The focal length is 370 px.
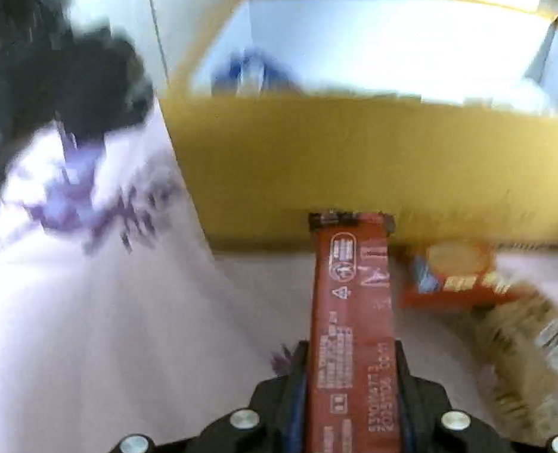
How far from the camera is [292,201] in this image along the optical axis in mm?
199

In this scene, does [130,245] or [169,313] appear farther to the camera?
[130,245]

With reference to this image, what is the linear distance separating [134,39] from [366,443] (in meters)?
0.437

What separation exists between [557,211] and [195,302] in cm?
22.6

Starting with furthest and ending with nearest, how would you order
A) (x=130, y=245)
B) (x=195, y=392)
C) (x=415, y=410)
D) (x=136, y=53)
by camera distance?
1. (x=136, y=53)
2. (x=130, y=245)
3. (x=195, y=392)
4. (x=415, y=410)

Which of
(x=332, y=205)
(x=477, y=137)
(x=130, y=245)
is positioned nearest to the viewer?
(x=477, y=137)

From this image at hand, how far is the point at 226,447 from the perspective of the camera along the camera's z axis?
0.224 ft

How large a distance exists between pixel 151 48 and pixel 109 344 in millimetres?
331

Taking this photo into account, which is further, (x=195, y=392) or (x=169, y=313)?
(x=169, y=313)

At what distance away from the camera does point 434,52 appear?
0.319m

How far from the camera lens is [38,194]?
0.955 ft

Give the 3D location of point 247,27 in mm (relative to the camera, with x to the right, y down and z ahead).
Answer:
(-38, -191, 316)

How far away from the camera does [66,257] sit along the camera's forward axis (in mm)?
240

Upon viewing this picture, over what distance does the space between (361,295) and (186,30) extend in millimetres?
377

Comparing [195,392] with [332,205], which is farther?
[332,205]

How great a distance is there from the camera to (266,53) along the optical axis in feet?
1.139

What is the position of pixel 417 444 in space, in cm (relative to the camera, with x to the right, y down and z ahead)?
(2.9, 4.8, 6.6)

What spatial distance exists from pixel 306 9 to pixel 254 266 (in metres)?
0.250

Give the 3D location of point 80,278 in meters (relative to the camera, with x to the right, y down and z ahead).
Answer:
(-0.140, 0.032, 0.226)

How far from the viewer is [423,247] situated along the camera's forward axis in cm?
19.8

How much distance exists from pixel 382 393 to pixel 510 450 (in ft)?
0.124

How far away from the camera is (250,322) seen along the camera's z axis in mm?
195

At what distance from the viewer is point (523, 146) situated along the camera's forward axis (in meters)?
0.146
